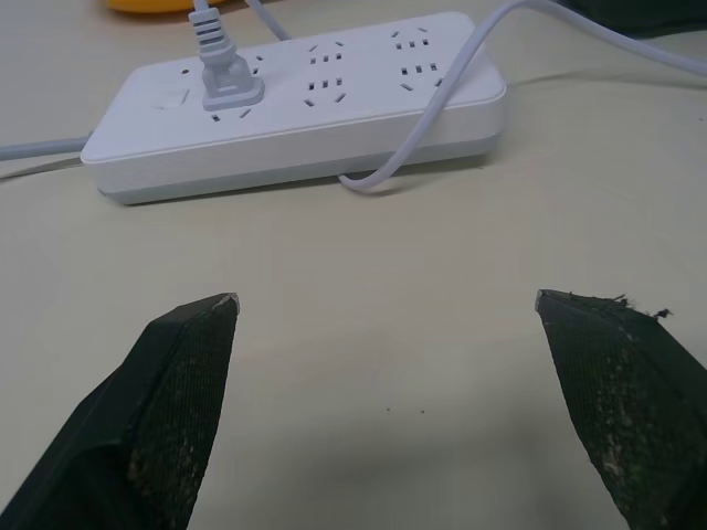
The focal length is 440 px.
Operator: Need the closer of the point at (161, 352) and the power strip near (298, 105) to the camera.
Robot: The point at (161, 352).
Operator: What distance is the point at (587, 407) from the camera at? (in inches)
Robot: 3.1 in.
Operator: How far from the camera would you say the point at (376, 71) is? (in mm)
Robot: 198 mm.
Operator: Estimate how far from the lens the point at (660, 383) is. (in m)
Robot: 0.062 m.
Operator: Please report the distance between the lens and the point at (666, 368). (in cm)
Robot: 6.3 cm.
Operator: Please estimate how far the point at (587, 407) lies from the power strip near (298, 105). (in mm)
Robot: 163 mm.
